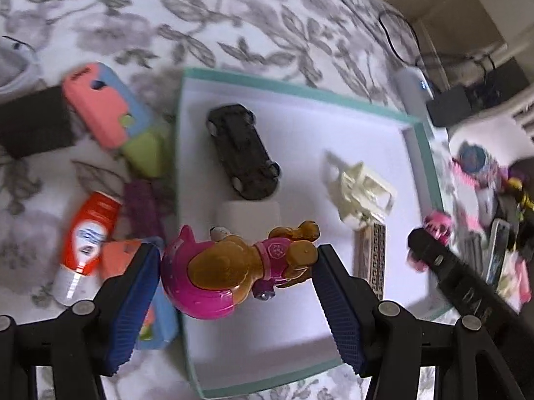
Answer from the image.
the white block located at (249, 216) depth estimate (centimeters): 19.3
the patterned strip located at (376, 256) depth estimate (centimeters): 23.5
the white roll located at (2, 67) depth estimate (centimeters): 18.4
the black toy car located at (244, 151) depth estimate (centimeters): 21.1
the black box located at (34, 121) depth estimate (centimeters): 15.1
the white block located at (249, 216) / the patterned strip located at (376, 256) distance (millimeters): 130
